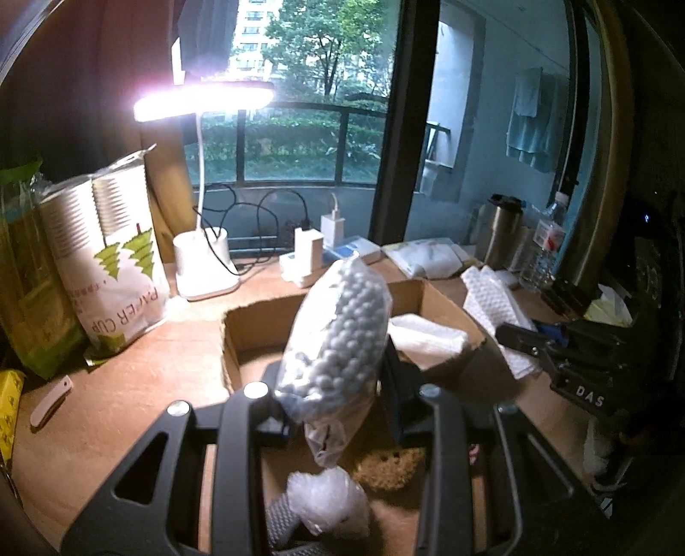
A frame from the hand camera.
Range to the tan sponge at pixel x=392, y=468?
a: 0.08 m
b: 0.17 m

b

I need to know which of the point at x=341, y=288 and the open cardboard box at pixel x=433, y=295 is farther from the camera.
a: the open cardboard box at pixel x=433, y=295
b: the point at x=341, y=288

a

What depth would a depth sensor at the camera report for the lit desk lamp at pixel x=206, y=265?
a: 0.76 m
b: 0.37 m

b

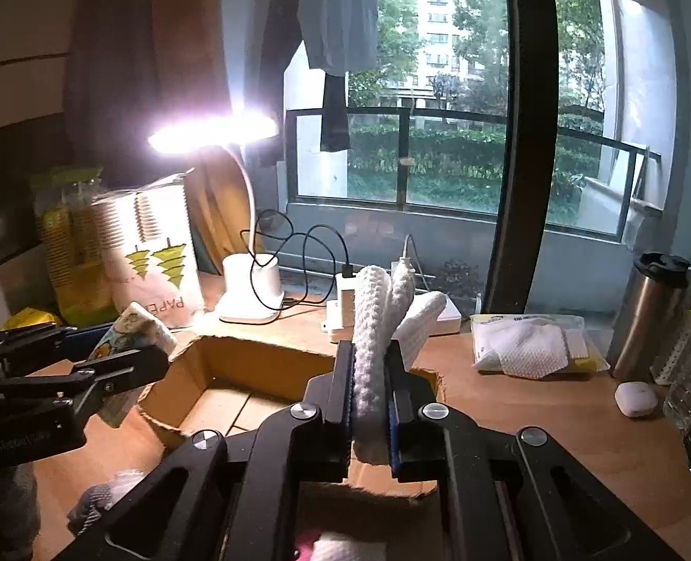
Range to the point at x=235, y=187?
a: 0.47 m
b: 0.34 m
c: 0.24 m

a

I need to know which of the tissue pack at pixel x=133, y=336 and the white waffle-textured cloth at pixel x=376, y=341 is farther from the camera.
a: the tissue pack
b: the white waffle-textured cloth

a

What depth would a depth sensor at the camera report for the point at x=286, y=330?
a: 1.21 m
b: 0.46 m
c: 0.75 m

b

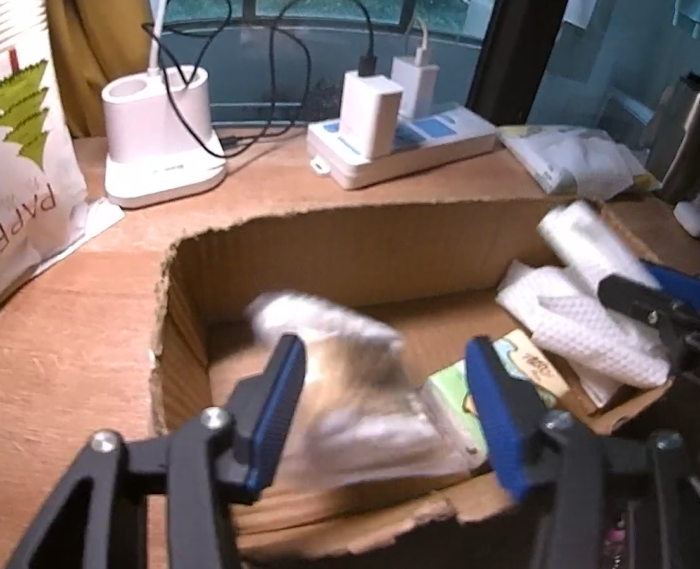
Range to the white textured cloth at pixel x=581, y=244?
a: 0.27 m
b: 0.39 m
c: 0.13 m
d: 0.19 m

d

I need to know which of the point at x=113, y=151 and the torn cardboard box at pixel x=334, y=244 is farther from the camera.
a: the point at x=113, y=151
b: the torn cardboard box at pixel x=334, y=244

a

What depth would a depth sensor at the camera report for the point at x=294, y=376?
a: 0.11 m
b: 0.21 m

a

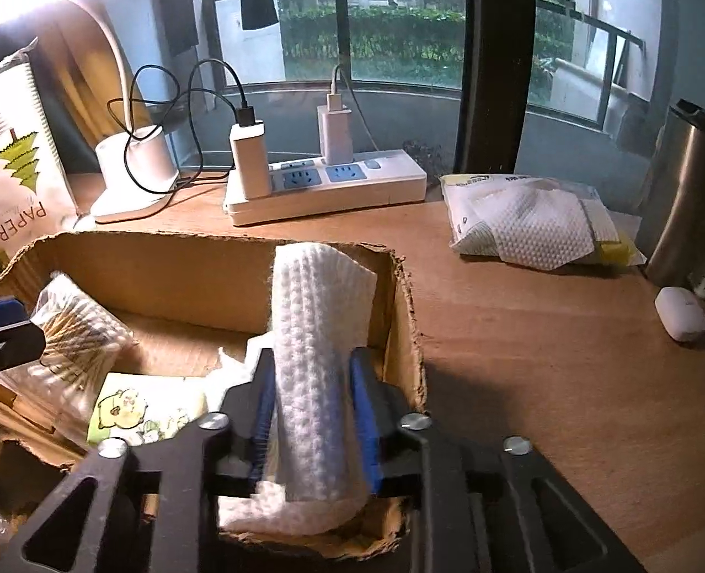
Range to the tissue pack at pixel x=532, y=221?
a: 0.46 m
b: 0.13 m
c: 0.88 m
d: 0.24 m

d

I need to know which of the torn cardboard box at pixel x=151, y=254 and the white textured cloth at pixel x=318, y=348 is farther from the camera.
a: the torn cardboard box
b: the white textured cloth

a

What depth would a depth sensor at the camera report for the power strip at pixel x=329, y=188?
a: 0.59 m
b: 0.29 m

b

